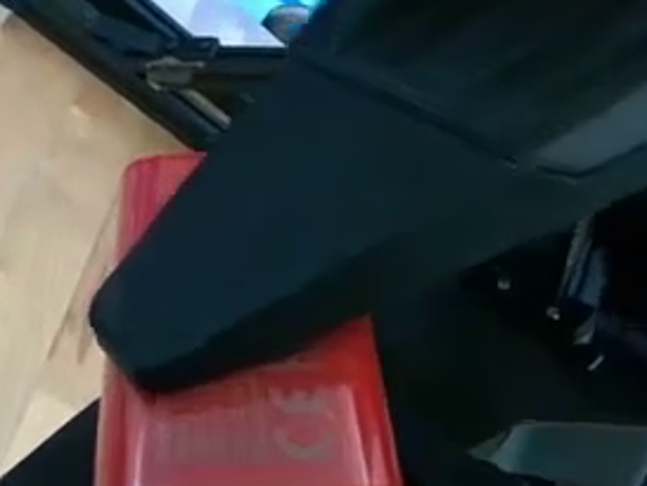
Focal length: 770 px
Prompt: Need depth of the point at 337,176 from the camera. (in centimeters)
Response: approx. 6.9 centimeters

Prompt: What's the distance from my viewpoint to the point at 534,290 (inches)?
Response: approx. 5.6 inches

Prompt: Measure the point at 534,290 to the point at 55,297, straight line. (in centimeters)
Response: approx. 28.8 centimeters

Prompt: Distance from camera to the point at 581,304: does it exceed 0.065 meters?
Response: yes

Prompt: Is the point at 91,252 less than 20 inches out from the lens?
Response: yes

